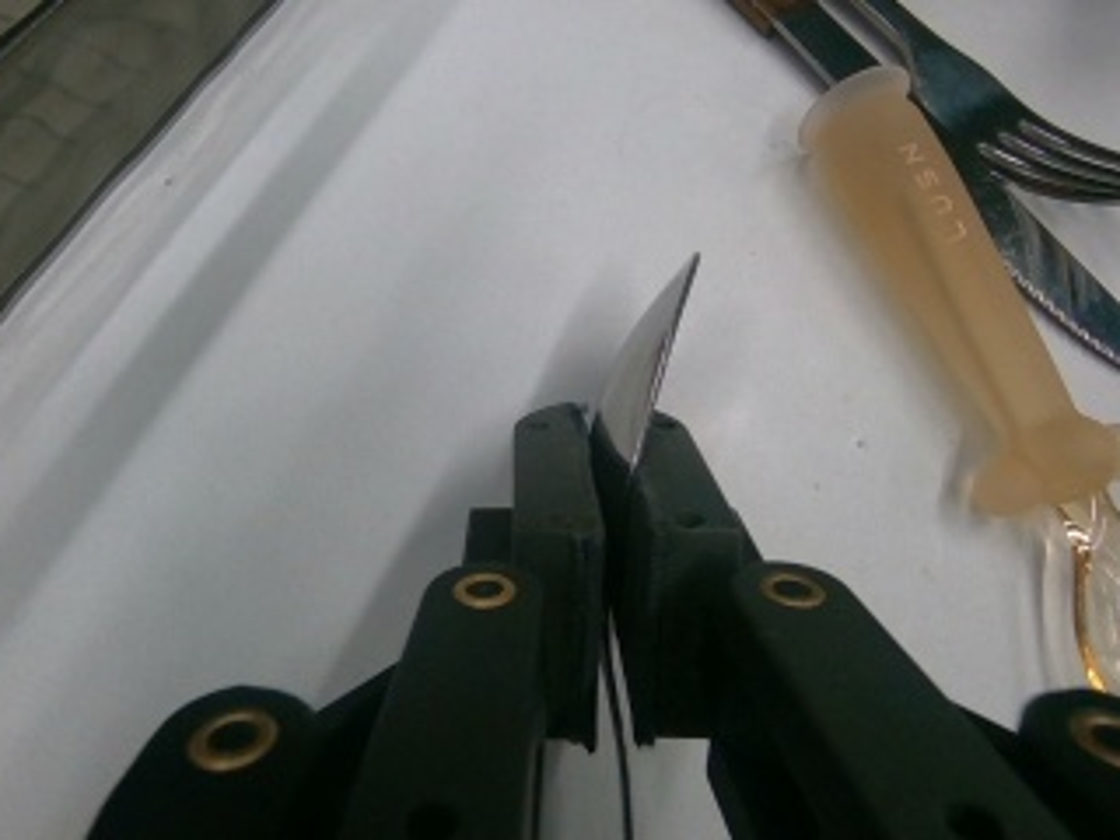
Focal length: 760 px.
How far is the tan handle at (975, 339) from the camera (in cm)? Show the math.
Physical size: about 7.8 cm
Opposite edges: (816, 107), (1082, 494)
Size in pixels = sqrt((1082 - 816)^2 + (494 - 107)^2) = 470 px
Depth = focal length * physical size / size in pixels = 760 * 7.8 / 470 = 12.6 cm
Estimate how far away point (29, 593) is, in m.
0.103
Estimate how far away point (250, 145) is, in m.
0.139
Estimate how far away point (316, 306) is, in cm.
12.6
